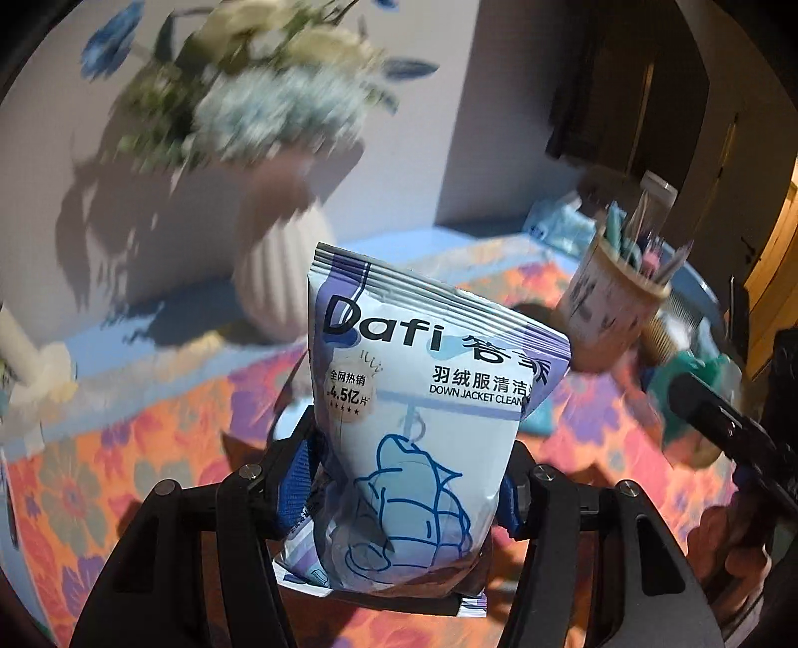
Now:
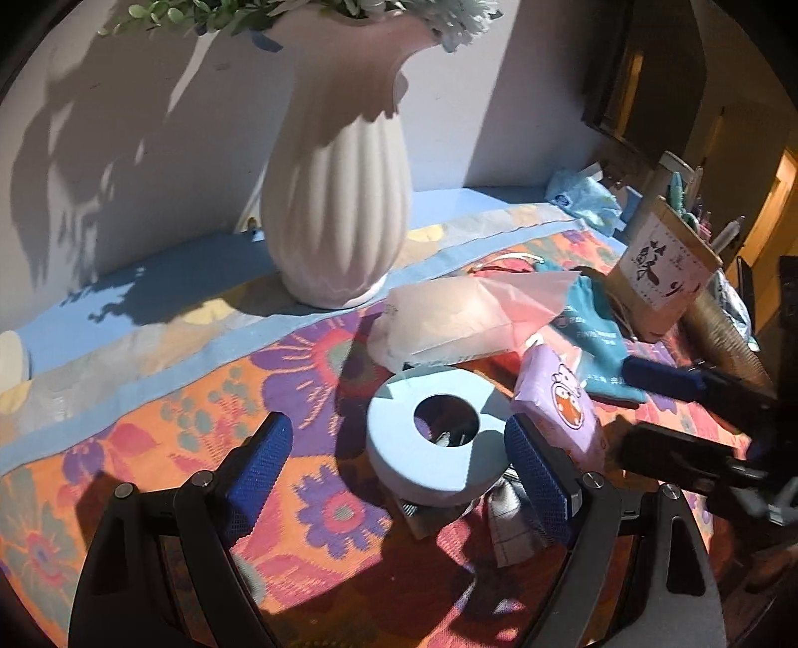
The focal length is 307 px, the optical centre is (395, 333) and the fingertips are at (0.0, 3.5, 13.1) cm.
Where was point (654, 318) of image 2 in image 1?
[588, 353]
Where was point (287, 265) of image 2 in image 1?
[250, 315]
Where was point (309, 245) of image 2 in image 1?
[257, 306]
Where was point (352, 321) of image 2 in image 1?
[296, 356]
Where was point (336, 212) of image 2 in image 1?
[271, 284]
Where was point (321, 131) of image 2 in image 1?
[255, 231]
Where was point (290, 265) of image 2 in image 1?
[252, 315]
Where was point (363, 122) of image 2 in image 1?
[281, 223]
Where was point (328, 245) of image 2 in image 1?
[269, 306]
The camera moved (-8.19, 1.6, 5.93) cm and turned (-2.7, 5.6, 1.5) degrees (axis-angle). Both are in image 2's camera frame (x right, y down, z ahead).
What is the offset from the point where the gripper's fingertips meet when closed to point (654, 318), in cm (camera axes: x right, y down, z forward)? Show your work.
In image 1: (588, 353)
Lens distortion: too large to triangulate
Depth ≈ 21.4 cm
Right of the camera ≈ 24.6 cm
Down from the camera ≈ -1.4 cm
From the fingertips = (right, down, depth) - fingertips = (24.6, -1.4, 21.4) - (0.0, 3.5, 13.1) = (24.6, -4.9, 8.3) cm
Between the fingers? no
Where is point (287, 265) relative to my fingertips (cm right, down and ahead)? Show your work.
In image 1: (250, 315)
Lens distortion: too large to triangulate
Depth ≈ 16.2 cm
Right of the camera ≈ -6.1 cm
Down from the camera ≈ -3.8 cm
From the fingertips = (right, down, depth) - fingertips = (-6.1, -3.8, 16.2) - (0.0, 3.5, 13.1) = (-6.1, -7.3, 3.1) cm
Between the fingers? no
